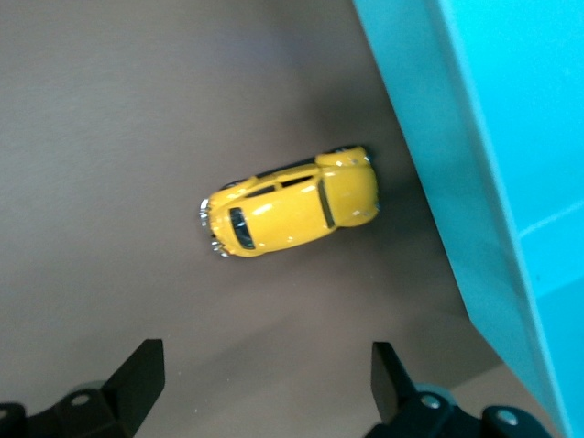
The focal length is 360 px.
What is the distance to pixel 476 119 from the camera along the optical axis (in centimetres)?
12.5

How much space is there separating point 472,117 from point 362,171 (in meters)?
0.083

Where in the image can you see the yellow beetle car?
(291,213)

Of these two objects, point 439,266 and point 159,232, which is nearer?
point 159,232

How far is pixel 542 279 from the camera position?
268 mm

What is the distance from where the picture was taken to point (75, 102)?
19.7 cm

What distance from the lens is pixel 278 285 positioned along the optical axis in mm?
244

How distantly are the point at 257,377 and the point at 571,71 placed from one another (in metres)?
0.298

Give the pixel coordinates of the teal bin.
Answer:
(494, 136)

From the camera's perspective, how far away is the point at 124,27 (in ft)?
0.623

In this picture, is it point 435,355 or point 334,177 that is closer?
point 334,177

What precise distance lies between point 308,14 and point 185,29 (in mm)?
69

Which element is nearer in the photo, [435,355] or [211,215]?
[211,215]

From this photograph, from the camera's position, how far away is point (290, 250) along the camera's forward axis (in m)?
0.239

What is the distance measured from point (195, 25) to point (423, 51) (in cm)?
12.3

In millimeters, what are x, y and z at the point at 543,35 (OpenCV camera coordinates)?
(155, -114, 216)

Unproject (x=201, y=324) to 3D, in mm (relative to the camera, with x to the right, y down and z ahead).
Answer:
(-63, 74, 246)

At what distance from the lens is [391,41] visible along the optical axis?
169 millimetres

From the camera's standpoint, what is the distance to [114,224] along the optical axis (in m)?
0.219
